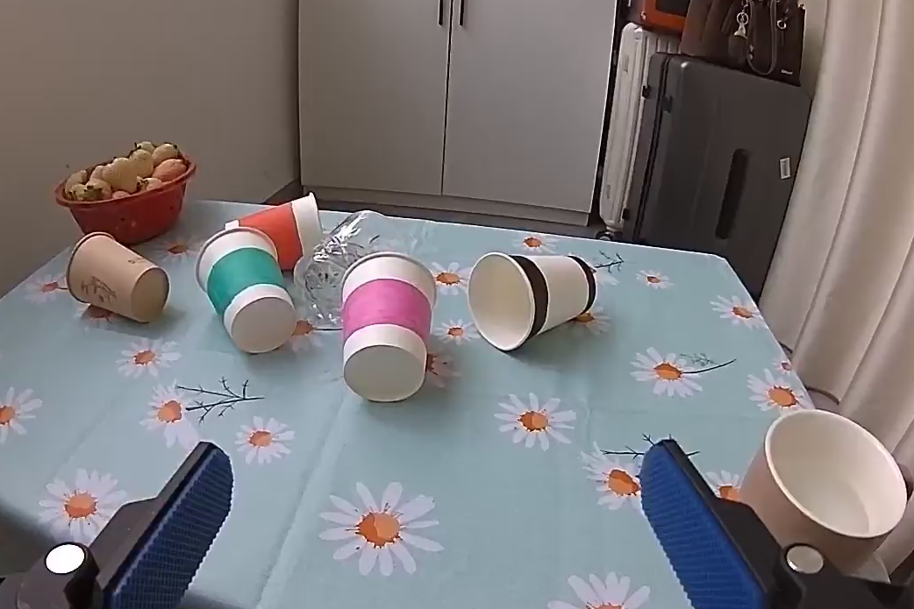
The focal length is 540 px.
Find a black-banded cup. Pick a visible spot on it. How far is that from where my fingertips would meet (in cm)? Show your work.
Where the fingertips would meet: at (436, 453), depth ≈ 12.9 cm
Black-banded cup: at (531, 300), depth ≈ 39.1 cm
Forward = object depth - fingertip depth = 39.1 - 12.9 = 26.2 cm
Right of the fingertips ≈ 7.2 cm
Down from the fingertips ≈ -4.0 cm
Straight-line distance = sqrt(forward^2 + right^2 + down^2) = sqrt(26.2^2 + 7.2^2 + (-4.0)^2) = 27.5 cm
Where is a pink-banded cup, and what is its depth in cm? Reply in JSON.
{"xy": [386, 327], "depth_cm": 35.0}
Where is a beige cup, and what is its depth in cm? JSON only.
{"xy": [824, 492], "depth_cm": 23.8}
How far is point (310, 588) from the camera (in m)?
0.24
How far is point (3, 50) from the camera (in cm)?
58.0
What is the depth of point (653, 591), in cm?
24.0
